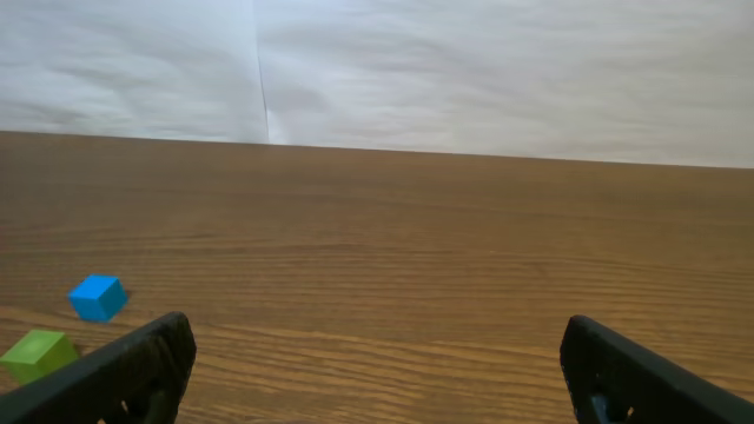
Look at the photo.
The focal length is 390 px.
> The gripper tips — how far from the green cube at pixel column 43, row 352?
[1] 286 millimetres [2] 810 millimetres [3] 482 millimetres [4] 1364 millimetres
1
> The gripper tips — how far from the small blue cube at pixel column 98, row 298?
[1] 666 millimetres [2] 308 millimetres [3] 142 millimetres
2
